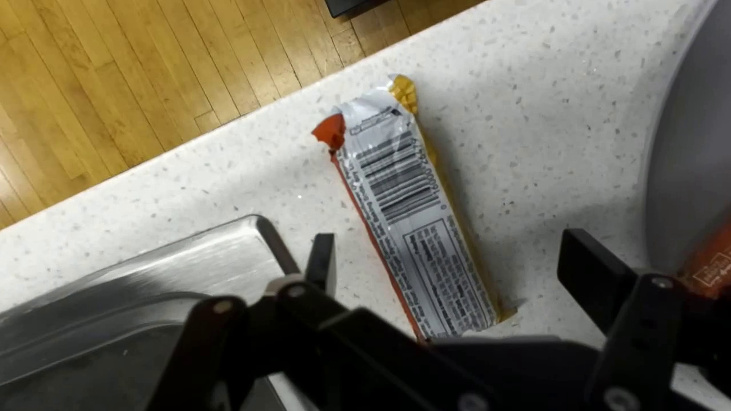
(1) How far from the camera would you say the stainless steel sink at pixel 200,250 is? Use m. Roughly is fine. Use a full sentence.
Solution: Seen from the camera, the stainless steel sink at pixel 200,250 lies at a depth of 0.21 m.
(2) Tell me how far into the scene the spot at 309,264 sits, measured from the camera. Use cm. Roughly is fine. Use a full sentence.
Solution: The estimated depth of the spot at 309,264 from the camera is 13 cm.
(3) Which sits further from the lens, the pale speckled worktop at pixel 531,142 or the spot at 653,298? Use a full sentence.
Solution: Between the spot at 653,298 and the pale speckled worktop at pixel 531,142, the more distant from the lens is the pale speckled worktop at pixel 531,142.
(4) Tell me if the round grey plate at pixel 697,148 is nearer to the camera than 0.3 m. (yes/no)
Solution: yes
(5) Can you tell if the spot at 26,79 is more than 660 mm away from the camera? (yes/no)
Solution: yes
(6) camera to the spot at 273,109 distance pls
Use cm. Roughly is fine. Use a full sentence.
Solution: Along the camera's viewing axis, the spot at 273,109 is 19 cm out.
